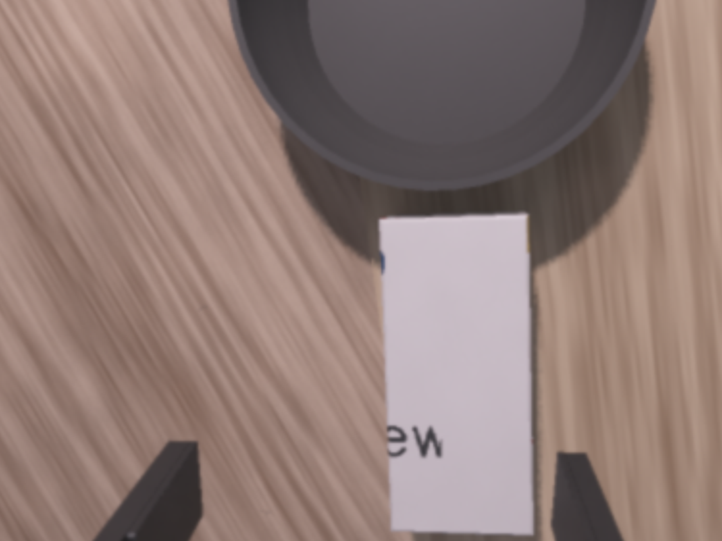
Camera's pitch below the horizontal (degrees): 76
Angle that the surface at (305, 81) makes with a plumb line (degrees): 28
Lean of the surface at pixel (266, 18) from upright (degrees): 23
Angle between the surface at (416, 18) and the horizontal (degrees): 0
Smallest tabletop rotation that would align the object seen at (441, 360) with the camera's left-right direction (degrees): 88
